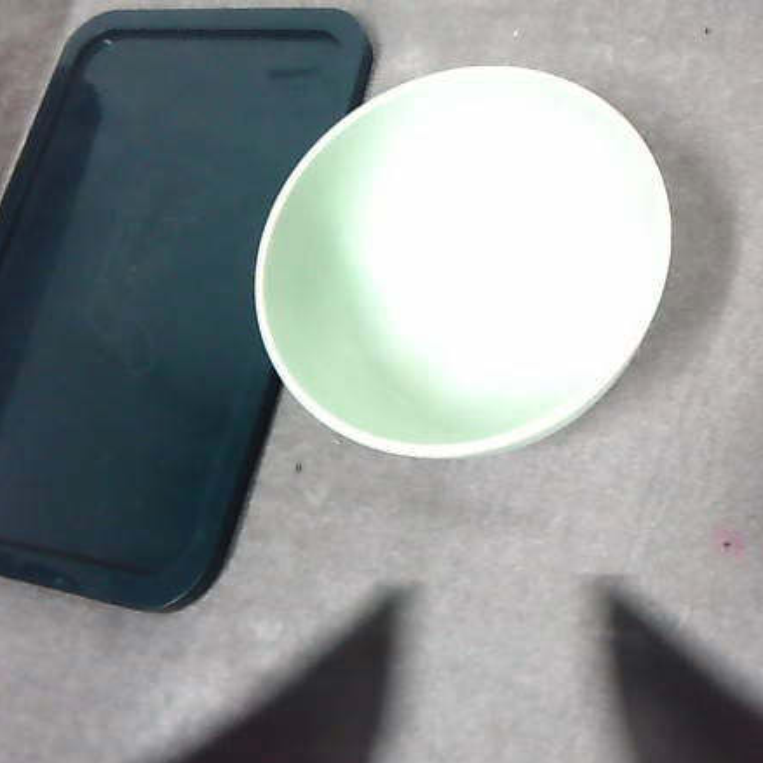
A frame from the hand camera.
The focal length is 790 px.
Prompt: The bowl seen at x=467, y=262 width? [inches] Just the number.
Response: 5.4

Prompt: distance from camera to the tray seen at x=119, y=297? [inches] Just the number.
Response: 13.3

Prompt: What depth does the camera see the bowl seen at x=467, y=262 at? [inches] Just the number.
Response: 12.4

